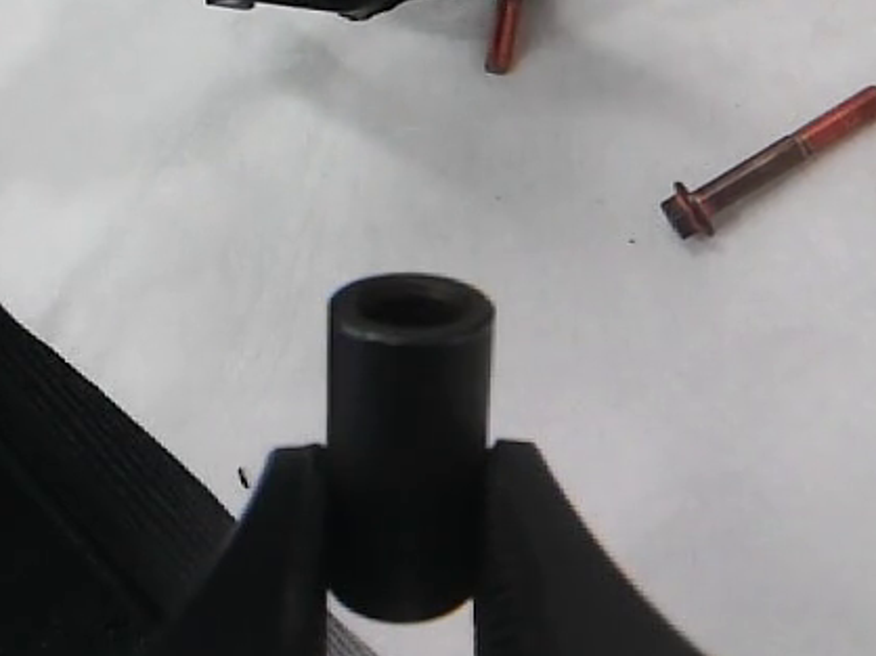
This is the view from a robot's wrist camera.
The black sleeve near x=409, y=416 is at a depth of 10.2 cm.
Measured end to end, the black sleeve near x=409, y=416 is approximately 3.7 cm.
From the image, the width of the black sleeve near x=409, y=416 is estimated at 1.7 cm.
